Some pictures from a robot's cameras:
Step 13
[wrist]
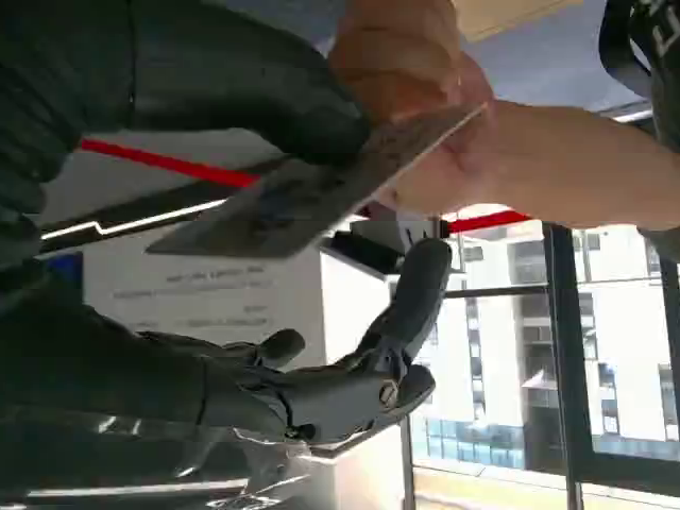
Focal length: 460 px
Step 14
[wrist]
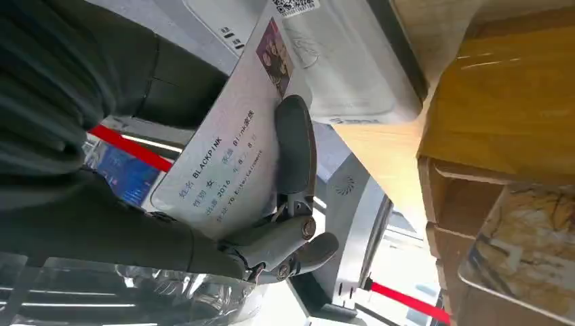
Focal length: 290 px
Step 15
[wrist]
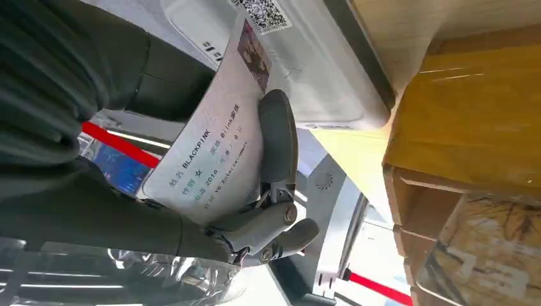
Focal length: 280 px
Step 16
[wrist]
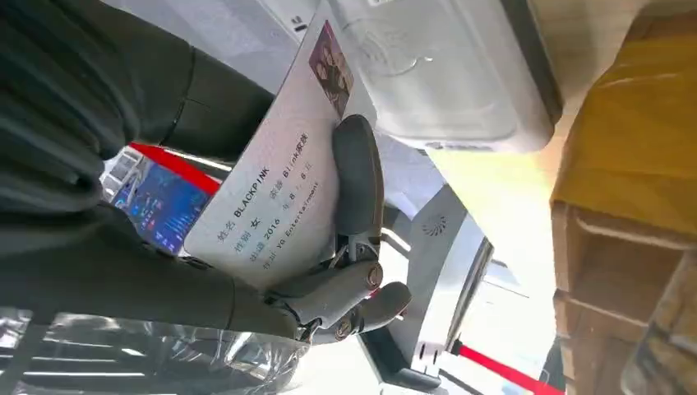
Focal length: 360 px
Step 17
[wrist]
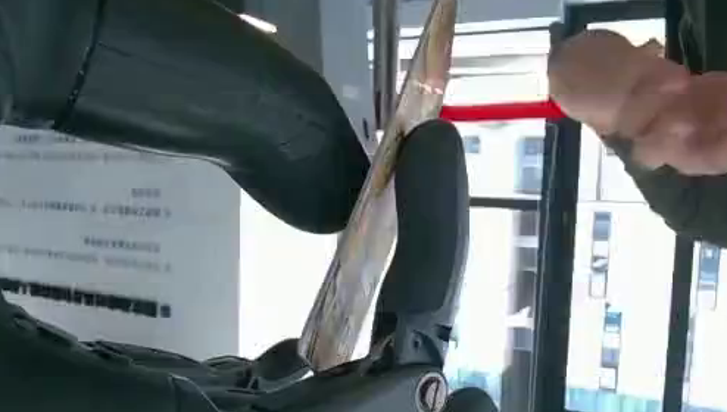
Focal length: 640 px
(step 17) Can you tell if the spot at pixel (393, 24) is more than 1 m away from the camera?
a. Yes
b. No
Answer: a
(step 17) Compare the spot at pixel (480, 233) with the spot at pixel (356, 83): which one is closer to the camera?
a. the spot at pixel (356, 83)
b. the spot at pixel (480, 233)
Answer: a
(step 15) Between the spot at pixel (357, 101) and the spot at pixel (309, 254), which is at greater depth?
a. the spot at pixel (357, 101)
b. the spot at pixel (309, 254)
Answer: b
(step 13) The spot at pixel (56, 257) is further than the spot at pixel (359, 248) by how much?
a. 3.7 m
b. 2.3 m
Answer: a
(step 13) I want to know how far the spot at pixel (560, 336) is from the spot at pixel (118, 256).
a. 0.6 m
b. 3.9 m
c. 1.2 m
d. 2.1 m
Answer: b
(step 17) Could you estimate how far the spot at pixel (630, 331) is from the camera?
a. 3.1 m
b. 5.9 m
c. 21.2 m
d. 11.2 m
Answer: a
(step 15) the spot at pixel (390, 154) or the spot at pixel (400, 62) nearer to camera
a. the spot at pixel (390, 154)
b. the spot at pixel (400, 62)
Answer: a
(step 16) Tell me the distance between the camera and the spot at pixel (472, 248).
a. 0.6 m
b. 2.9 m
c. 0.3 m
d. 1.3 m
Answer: d
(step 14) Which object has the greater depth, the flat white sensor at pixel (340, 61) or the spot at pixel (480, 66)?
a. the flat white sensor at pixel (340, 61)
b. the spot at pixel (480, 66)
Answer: a
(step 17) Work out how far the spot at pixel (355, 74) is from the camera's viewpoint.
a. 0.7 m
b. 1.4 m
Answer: b
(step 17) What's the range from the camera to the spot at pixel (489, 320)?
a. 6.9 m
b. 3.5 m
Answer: b
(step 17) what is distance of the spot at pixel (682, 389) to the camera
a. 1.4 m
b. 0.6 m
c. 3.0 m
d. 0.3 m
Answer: c
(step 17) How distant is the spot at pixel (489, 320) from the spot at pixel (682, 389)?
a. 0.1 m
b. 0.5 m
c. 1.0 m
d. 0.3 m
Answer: c
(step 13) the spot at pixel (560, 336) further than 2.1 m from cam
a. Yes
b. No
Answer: a
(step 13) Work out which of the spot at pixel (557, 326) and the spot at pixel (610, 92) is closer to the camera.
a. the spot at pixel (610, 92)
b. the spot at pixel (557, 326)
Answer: a
